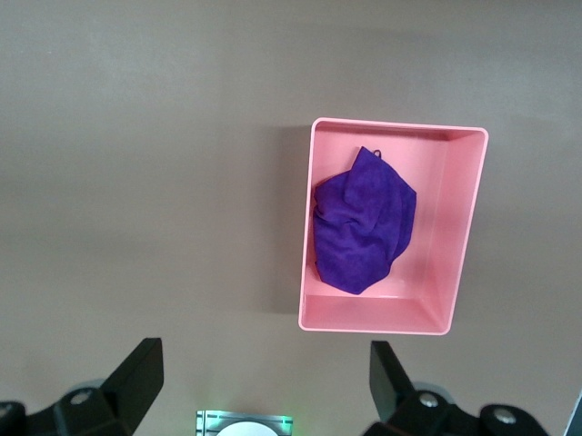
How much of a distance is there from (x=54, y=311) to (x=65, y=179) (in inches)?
10.00

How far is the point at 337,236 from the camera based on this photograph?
1.949ft

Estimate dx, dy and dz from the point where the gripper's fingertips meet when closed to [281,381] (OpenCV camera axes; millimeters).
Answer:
(-13, 261, 531)

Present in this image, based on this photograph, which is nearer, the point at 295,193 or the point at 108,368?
the point at 295,193

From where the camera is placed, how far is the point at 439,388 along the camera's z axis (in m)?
0.705

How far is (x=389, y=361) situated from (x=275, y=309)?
541 mm

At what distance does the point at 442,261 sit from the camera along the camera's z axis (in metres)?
0.585

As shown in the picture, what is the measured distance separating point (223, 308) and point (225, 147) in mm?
292

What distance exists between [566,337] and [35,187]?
1.007 meters

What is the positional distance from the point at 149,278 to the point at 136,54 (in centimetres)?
37.2

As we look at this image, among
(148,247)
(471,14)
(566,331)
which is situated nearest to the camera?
(471,14)

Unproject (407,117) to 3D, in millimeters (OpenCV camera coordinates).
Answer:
(184, -164, 563)

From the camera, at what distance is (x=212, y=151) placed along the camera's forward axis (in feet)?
1.874

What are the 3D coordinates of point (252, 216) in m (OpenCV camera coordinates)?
(-0.070, -0.005, 0.603)

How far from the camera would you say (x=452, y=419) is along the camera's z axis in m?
0.099

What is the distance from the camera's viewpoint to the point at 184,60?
0.534 meters

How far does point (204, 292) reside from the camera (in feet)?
2.095

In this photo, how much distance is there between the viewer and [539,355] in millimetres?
688

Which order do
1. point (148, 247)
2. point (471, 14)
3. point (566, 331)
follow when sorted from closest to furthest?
point (471, 14) < point (148, 247) < point (566, 331)

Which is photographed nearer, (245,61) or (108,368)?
(245,61)

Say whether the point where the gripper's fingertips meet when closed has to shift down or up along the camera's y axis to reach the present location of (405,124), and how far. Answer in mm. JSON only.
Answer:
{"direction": "up", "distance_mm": 191}

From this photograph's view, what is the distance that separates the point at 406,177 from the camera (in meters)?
0.590

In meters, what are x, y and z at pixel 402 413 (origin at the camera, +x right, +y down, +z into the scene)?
(0.031, 0.055, 0.099)

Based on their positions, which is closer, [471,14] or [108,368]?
[471,14]

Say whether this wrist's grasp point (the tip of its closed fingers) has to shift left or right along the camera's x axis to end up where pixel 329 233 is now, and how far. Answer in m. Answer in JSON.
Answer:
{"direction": "right", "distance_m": 0.072}

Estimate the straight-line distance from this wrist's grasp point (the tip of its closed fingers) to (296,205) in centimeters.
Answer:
44.4

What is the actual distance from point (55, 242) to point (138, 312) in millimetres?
188
